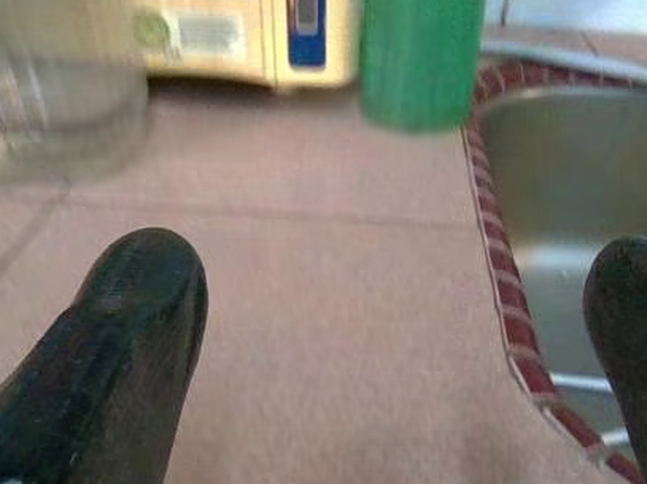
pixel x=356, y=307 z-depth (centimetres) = 22.7
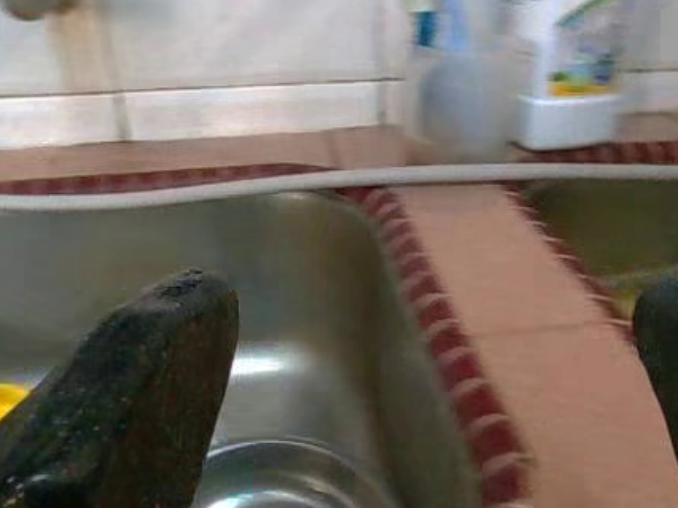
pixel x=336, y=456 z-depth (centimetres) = 35.2
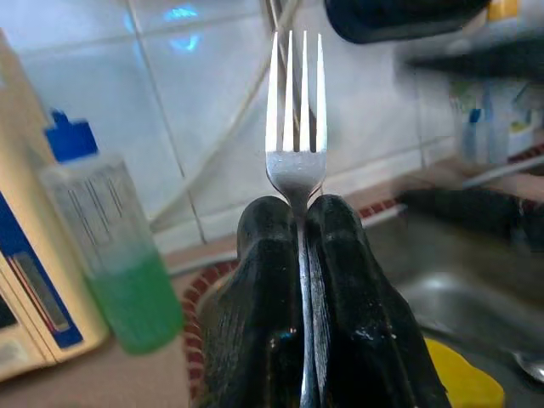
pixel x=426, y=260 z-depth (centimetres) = 50.3
